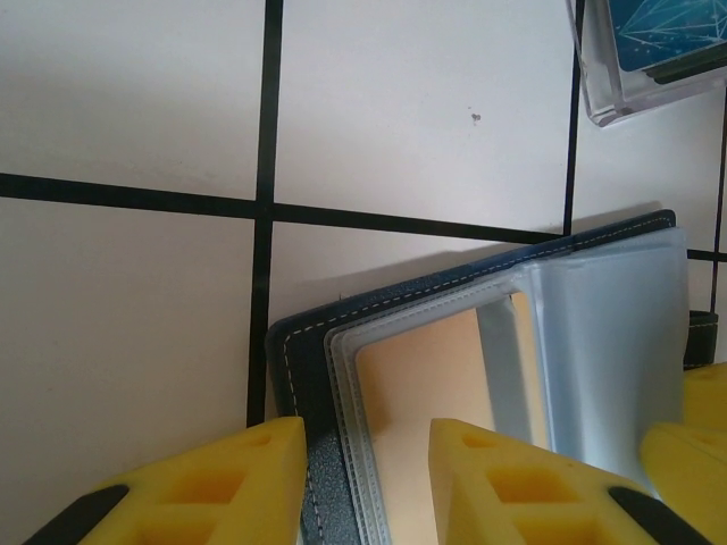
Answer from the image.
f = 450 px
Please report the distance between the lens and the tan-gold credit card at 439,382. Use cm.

10.9 cm

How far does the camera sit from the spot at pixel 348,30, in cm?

10.4 cm

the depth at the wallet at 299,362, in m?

0.094 m

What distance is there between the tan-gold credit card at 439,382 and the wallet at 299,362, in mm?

36 mm

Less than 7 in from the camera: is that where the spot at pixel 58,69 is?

Yes

